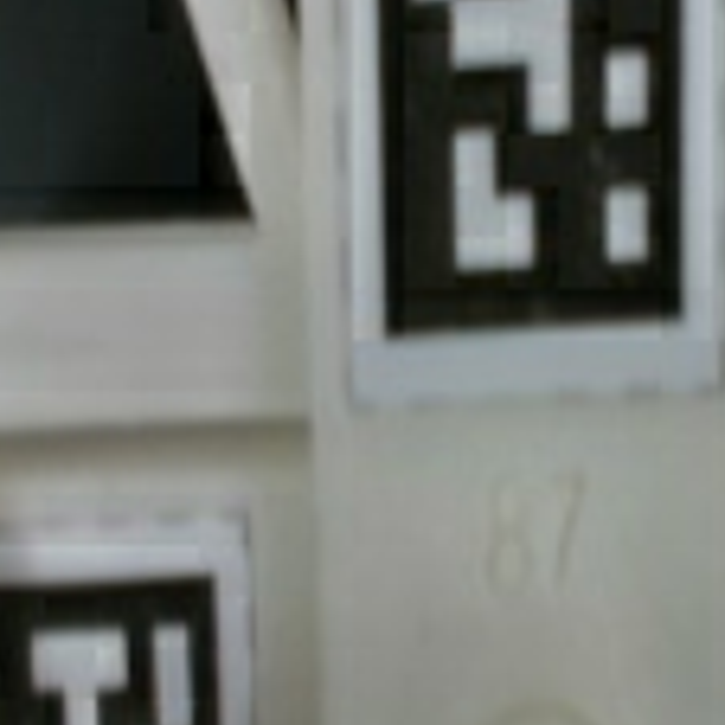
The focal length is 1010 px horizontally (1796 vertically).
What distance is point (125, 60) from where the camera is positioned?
181 mm

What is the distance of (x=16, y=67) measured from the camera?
0.184 m

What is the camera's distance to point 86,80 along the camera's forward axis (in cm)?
18.3

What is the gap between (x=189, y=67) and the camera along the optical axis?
0.179 metres

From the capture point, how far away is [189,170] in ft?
0.593

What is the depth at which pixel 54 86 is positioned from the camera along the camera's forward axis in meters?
0.183

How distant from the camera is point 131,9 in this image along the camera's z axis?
0.591ft

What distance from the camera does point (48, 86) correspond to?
183 mm
